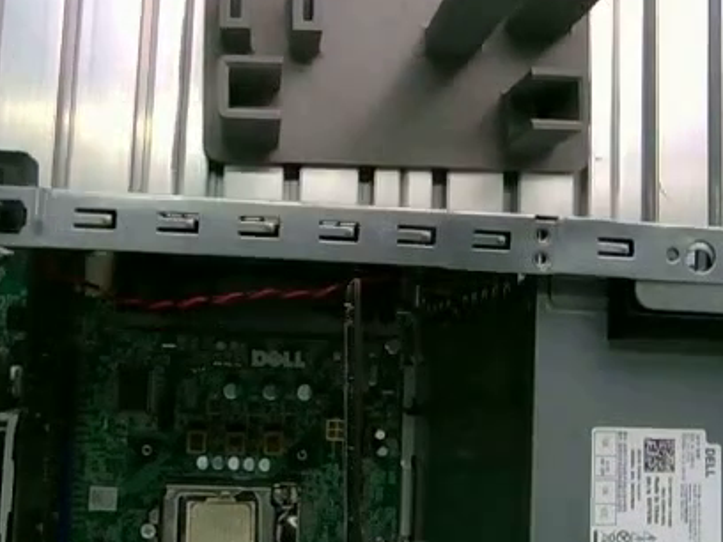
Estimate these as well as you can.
- How much farther from the viewer is the processor socket at (220, 535) than the grey power supply at (631, 408)? Use a full sentence.
- In this image, the processor socket at (220, 535) is behind the grey power supply at (631, 408) by roughly 10.4 cm.
- If you measured straight from the spot at (22, 154) to the grey power supply at (631, 408) with a ruler, what would you get? Use a full sentence.
- A straight line from the spot at (22, 154) to the grey power supply at (631, 408) would be 20.8 cm long.
- Depth estimate for the spot at (392, 525), please. Use a full sentence.
- The camera is separated from the spot at (392, 525) by 34.3 cm.
- camera to the spot at (677, 495) distance pls
Use a full sentence.
- From the lens, the spot at (677, 495) is about 22.0 cm away.
- distance from camera to the spot at (507, 84)? Use a full sentence.
- The image puts the spot at (507, 84) at a depth of 38.8 cm.
- how much farther is the spot at (80, 287) compared to the spot at (22, 154)
Use a full sentence.
- The spot at (80, 287) sits deeper in the scene than the spot at (22, 154), by 10.9 cm.
- How much distance separates the camera from the spot at (123, 124)? Use a full sentence.
- The image puts the spot at (123, 124) at a depth of 35.6 cm.
